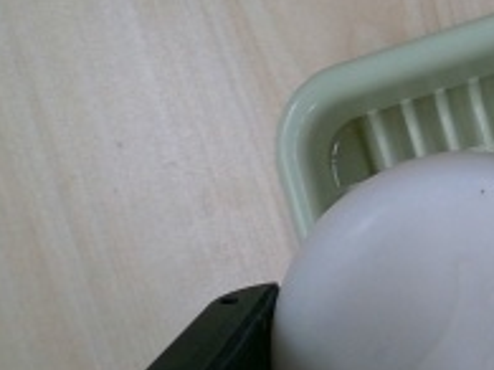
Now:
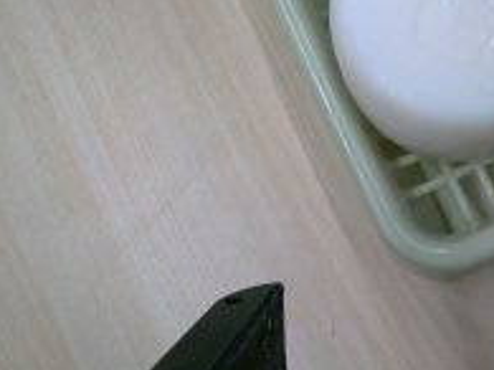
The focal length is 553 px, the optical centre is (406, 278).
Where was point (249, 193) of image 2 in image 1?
out of view
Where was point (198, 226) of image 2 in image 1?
out of view
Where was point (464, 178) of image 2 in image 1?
out of view
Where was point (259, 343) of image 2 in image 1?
on the gripper
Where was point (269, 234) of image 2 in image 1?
out of view
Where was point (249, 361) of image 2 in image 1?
on the gripper
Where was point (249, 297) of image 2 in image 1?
on the gripper
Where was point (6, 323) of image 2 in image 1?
out of view
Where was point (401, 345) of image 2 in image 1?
out of view
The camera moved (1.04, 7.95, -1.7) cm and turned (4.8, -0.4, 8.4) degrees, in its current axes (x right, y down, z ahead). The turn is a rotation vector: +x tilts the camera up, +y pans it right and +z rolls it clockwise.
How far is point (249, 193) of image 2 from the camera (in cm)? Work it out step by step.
Same point in image 1: out of view, so can't triangulate
Depth by eye ≈ 18.1 cm
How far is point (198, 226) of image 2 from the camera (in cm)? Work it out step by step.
Same point in image 1: out of view, so can't triangulate
Depth by eye ≈ 18.2 cm
